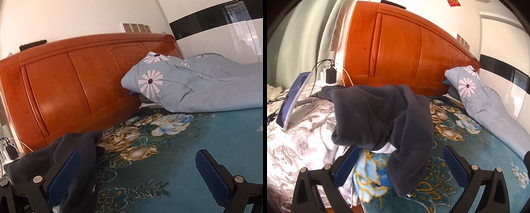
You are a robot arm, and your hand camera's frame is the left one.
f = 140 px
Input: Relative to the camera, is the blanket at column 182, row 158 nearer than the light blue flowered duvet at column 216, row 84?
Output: yep
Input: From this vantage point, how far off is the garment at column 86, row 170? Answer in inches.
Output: 11.1
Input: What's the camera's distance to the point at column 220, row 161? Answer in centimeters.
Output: 23.7
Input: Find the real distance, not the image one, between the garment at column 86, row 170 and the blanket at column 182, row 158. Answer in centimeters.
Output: 23.8
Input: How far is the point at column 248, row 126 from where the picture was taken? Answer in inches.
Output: 11.6
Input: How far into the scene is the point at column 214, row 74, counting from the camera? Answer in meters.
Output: 0.758
